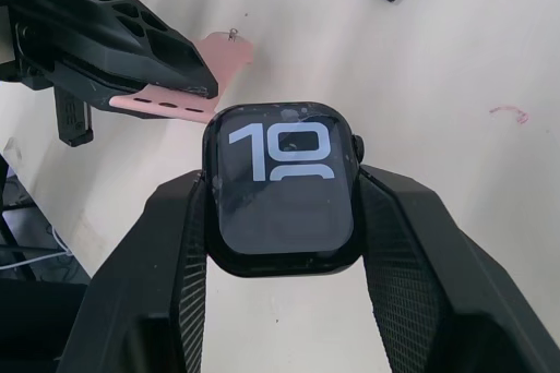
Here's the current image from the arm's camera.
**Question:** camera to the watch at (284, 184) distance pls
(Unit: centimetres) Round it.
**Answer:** Somewhere near 9 cm.

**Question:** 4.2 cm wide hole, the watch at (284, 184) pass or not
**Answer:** Yes

